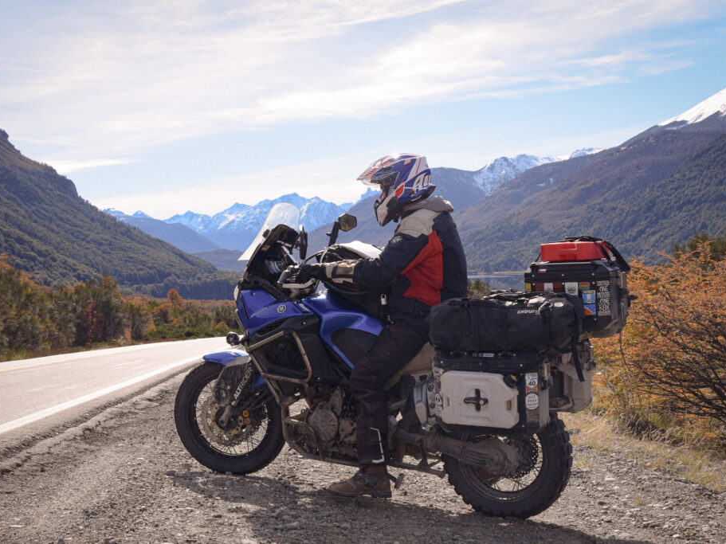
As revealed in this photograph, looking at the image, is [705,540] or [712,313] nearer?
[705,540]

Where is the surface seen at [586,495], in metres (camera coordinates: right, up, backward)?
(1.75, -1.74, -5.01)

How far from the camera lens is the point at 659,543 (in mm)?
3851

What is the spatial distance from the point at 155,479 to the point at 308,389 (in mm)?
1384

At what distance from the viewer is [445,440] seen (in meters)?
4.44

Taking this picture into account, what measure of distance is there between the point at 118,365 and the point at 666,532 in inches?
438

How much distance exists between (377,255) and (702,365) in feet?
17.2

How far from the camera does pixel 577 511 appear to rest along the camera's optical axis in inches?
181

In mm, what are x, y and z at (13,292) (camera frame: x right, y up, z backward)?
(-14210, -845, -25714)

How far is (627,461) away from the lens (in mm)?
5834

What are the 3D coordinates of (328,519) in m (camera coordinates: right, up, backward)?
(-0.23, -1.64, -4.23)

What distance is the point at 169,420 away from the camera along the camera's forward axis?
7331mm

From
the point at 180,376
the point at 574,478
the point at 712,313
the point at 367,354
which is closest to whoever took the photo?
the point at 367,354

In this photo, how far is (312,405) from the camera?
490cm

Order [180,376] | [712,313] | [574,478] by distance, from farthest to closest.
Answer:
[180,376] → [712,313] → [574,478]

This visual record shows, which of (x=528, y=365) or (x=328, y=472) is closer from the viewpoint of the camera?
(x=528, y=365)

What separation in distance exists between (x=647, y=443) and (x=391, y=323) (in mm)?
4043

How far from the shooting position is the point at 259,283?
527 cm

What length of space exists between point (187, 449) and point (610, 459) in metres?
3.83

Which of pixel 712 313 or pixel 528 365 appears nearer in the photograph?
pixel 528 365

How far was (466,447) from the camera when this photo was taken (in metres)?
4.34

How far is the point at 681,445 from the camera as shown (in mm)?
7388

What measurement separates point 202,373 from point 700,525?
389 cm
